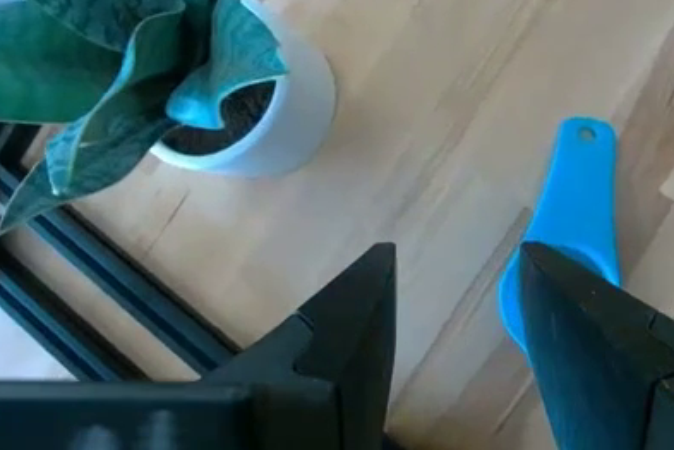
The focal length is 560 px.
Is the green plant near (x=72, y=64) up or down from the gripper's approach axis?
up

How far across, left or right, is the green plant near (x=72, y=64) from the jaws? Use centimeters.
left by 15.1 centimeters

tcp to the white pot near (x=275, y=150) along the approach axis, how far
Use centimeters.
19.3 centimeters

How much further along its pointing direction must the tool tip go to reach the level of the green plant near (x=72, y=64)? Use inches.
5.2 inches

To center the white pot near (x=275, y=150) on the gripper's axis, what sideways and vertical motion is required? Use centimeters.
left by 8.6 centimeters, then down by 3.6 centimeters

